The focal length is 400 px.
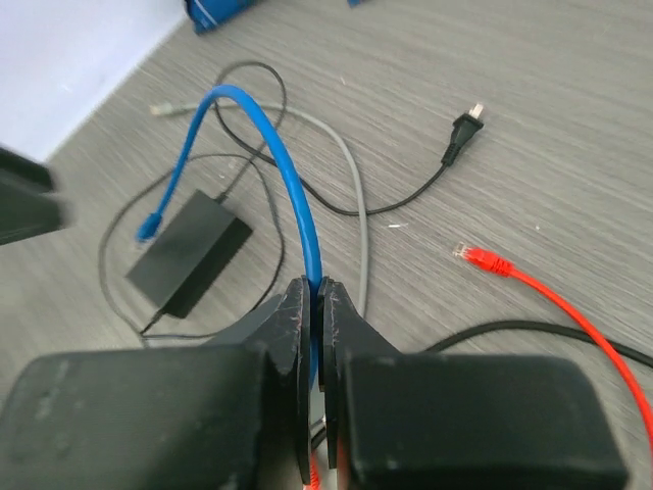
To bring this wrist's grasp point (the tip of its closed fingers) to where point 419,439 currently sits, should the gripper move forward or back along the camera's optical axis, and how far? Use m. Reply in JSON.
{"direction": "back", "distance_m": 0.117}

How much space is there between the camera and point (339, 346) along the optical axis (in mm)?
83

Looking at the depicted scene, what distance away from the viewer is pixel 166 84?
1.629 ft

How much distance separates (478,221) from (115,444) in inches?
12.78

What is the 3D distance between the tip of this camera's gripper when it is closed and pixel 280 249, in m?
0.218

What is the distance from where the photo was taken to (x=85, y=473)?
29 mm

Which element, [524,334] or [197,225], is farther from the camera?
[197,225]

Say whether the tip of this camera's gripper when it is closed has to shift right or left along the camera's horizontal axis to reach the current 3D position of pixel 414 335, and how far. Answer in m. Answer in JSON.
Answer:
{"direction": "right", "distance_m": 0.069}

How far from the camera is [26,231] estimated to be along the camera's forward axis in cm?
16.7

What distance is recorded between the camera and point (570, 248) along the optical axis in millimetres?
295

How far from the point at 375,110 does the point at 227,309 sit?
0.775 ft

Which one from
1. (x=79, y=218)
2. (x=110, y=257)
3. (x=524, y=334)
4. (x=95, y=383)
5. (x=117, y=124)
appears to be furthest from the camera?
(x=117, y=124)

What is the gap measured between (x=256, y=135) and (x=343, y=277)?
0.189 m

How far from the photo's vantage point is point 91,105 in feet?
1.901

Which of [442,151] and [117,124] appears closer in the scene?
[442,151]

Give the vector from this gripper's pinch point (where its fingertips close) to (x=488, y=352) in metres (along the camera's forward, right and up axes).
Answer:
(0.136, 0.118, -0.059)

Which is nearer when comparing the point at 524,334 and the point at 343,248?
the point at 524,334

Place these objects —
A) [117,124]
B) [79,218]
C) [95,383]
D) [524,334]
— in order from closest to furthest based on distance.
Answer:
[95,383] → [524,334] → [79,218] → [117,124]

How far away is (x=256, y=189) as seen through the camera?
39.6 centimetres

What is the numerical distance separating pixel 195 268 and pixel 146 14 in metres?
0.442

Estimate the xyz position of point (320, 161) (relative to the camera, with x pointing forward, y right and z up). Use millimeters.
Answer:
(387, -7, 80)

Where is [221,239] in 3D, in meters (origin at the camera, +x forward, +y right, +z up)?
(0.348, -0.092, 0.005)

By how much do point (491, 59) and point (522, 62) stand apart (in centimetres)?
2.8

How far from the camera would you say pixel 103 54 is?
0.557 metres

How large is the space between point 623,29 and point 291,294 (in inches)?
16.07

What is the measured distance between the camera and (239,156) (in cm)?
41.5

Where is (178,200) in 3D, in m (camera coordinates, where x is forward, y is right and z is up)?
(0.420, -0.158, 0.046)
